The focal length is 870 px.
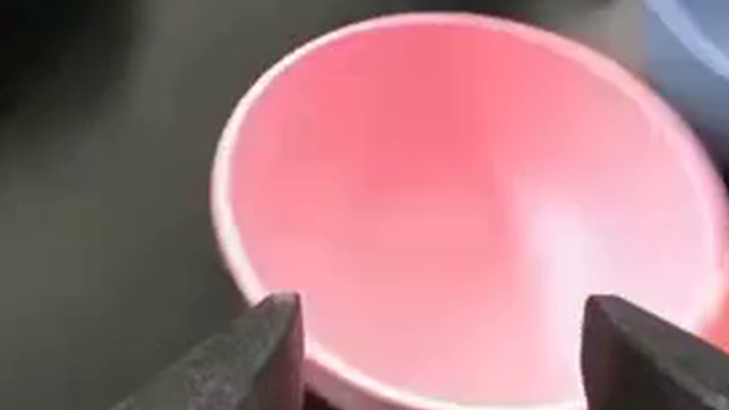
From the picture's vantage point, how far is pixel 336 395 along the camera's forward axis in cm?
22.5

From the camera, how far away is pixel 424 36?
0.300 m

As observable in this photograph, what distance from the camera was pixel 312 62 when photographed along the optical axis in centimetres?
28.5

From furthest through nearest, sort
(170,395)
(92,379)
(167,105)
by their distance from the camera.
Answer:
1. (167,105)
2. (92,379)
3. (170,395)

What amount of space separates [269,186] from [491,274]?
0.086 meters

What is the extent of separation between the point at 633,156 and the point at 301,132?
0.362 feet

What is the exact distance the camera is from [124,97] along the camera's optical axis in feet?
1.192

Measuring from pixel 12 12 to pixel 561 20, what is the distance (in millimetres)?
257

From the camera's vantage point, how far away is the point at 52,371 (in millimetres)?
285

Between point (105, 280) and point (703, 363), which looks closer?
point (703, 363)

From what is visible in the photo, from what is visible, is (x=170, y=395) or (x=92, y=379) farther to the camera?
(x=92, y=379)

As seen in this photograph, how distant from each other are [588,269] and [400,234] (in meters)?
0.066

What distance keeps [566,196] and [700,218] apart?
5.6 cm

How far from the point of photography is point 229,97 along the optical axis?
36.9 cm

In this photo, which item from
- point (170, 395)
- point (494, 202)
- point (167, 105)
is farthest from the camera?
point (167, 105)

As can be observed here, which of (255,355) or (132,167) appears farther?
(132,167)

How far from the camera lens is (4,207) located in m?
0.324

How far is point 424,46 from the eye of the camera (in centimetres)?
30.2

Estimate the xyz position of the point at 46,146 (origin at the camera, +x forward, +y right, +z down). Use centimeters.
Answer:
(34.3, -12.6, -2.3)

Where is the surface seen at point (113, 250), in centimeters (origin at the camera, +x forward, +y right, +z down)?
(31.6, -9.1, 1.6)

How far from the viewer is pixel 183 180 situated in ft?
1.110

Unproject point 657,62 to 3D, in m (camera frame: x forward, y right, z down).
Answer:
(0.342, 0.116, -0.056)

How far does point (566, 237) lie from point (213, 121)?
0.497 ft
